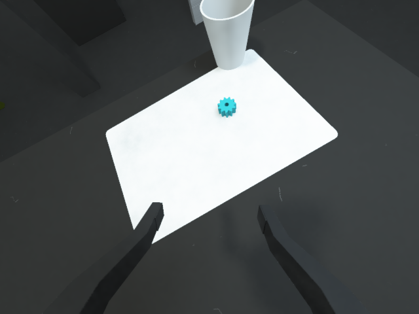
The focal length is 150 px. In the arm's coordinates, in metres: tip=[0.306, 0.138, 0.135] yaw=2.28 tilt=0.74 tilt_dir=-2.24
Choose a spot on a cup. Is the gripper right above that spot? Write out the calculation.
Cup: pixel (228, 30)
Where the gripper would land if it went straight down: (226, 208)
Error right in the image ≈ 0.015 m
Error up in the image ≈ 0.277 m
Image right, in the arm's axes = (cos(yaw), sin(yaw)) = (cos(2.28), sin(2.28)) = (-0.651, 0.759)
Image up, in the arm's axes = (-sin(yaw), cos(yaw)) = (-0.759, -0.651)
Move = error right · image right + error up · image up = 0.015 · (-0.651, 0.759) + 0.277 · (-0.759, -0.651) = (-0.220, -0.169) m
Goal = tip + move = (0.306, 0.138) + (-0.220, -0.169) = (0.086, -0.031) m
Distance to move = √((-0.220)² + (-0.169)²) = 0.277 m
Lined up (within 0.02 m)? 0.277 ≥ 0.02, so no
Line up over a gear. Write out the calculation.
Gear: pixel (228, 109)
Where the gripper would land if it went straight down: (226, 208)
Error right in the image ≈ 0.009 m
Error up in the image ≈ 0.174 m
Image right, in the arm's axes = (cos(yaw), sin(yaw)) = (cos(2.28), sin(2.28)) = (-0.651, 0.759)
Image up, in the arm's axes = (-sin(yaw), cos(yaw)) = (-0.759, -0.651)
Move = error right · image right + error up · image up = 0.009 · (-0.651, 0.759) + 0.174 · (-0.759, -0.651) = (-0.138, -0.106) m
Goal = tip + move = (0.306, 0.138) + (-0.138, -0.106) = (0.168, 0.032) m
Distance to move = √((-0.138)² + (-0.106)²) = 0.174 m
Lined up before the move (within 0.02 m)? 0.174 ≥ 0.02, so no
